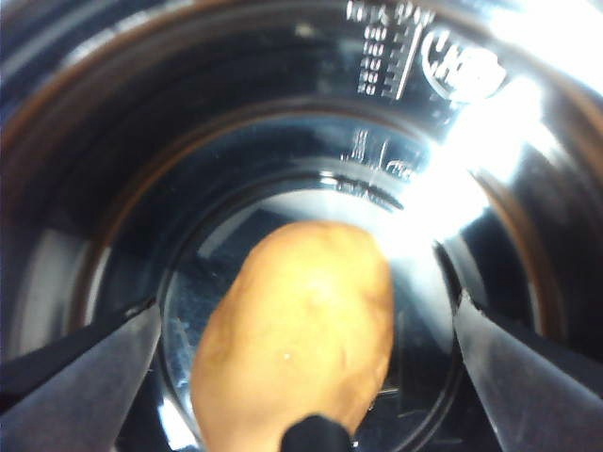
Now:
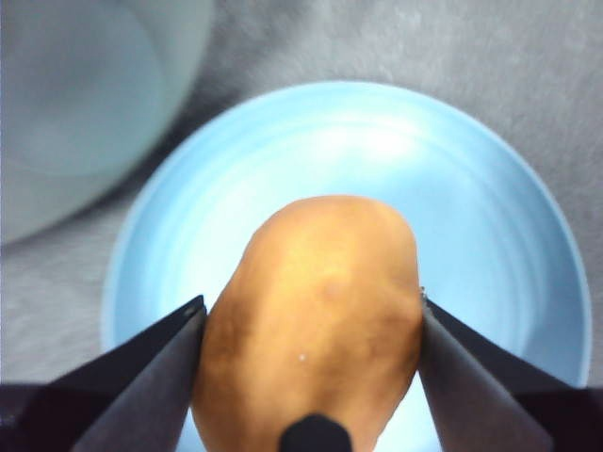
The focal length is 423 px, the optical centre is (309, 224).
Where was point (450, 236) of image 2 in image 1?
out of view
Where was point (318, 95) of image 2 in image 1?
out of view
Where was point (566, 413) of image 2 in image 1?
on the gripper
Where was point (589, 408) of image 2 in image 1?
on the gripper
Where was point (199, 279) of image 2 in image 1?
out of view
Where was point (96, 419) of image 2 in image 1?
on the gripper
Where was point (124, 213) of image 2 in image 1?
out of view
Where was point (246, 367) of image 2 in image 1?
moved
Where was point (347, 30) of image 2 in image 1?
out of view
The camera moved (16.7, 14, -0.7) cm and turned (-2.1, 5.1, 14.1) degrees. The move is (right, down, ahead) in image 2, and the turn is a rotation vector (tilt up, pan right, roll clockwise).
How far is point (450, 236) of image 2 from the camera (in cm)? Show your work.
In image 1: out of view, so can't triangulate
Estimated depth: about 20.5 cm
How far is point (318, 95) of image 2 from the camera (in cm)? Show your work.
In image 1: out of view, so can't triangulate
Estimated depth: about 20.2 cm
